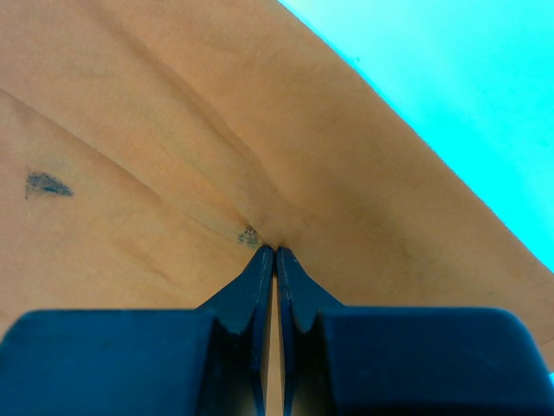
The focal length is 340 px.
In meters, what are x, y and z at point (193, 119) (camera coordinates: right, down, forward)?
(-0.035, -0.038, 0.148)

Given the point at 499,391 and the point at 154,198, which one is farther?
the point at 154,198

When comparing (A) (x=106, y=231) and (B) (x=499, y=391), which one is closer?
(B) (x=499, y=391)

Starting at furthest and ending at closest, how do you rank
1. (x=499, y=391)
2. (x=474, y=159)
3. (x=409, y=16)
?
(x=474, y=159) > (x=409, y=16) > (x=499, y=391)

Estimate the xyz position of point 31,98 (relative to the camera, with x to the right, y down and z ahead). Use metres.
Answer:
(-0.105, -0.047, 0.145)

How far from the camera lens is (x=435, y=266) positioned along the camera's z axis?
174 millimetres

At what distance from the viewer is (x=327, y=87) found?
144 millimetres

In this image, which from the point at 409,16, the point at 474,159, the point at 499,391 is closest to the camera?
the point at 499,391

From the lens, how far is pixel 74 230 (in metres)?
0.169

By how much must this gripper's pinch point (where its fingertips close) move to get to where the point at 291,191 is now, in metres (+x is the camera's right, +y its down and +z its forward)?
(0.008, -0.028, 0.011)

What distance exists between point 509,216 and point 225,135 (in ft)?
0.475

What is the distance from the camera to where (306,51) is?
0.139 m

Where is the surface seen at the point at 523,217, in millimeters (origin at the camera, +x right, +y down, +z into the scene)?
(125, 6, 169)

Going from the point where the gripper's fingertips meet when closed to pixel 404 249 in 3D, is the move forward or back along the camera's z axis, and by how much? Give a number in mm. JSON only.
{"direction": "forward", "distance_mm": 22}

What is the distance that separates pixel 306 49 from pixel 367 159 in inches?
2.13

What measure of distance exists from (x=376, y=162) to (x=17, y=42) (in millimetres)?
159

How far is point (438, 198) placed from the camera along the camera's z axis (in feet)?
0.527

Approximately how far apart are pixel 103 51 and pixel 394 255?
16.1cm

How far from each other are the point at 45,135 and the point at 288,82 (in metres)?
0.112

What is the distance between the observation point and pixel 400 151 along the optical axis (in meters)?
0.153

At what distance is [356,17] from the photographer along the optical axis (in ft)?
0.455

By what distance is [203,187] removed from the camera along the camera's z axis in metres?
0.159

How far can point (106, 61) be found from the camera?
14.0cm

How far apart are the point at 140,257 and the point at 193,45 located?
105mm

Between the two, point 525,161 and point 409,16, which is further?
point 525,161

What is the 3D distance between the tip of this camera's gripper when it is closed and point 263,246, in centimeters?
1.5

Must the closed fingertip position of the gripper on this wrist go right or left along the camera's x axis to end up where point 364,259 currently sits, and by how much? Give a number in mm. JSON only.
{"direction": "right", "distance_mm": 46}
